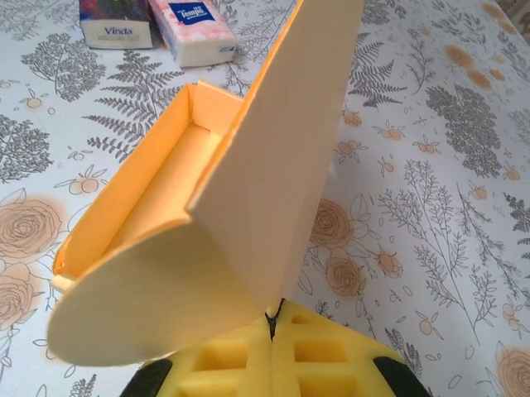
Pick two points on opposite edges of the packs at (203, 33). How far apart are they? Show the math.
Actual span ≈ 6.3 cm
Edges: (161, 33), (233, 33)
Apparent span = 233 − 161 = 72 px
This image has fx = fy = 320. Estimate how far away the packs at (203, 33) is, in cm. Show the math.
Depth = focal length × actual span ÷ apparent span = 320 × 6.3 ÷ 72 = 28.0 cm
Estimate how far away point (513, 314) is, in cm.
24.2
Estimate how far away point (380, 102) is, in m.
0.325
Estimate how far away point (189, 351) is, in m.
0.066
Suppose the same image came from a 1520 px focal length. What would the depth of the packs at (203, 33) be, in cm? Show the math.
Depth = focal length × actual span ÷ apparent span = 1520 × 6.3 ÷ 72 = 133.0 cm
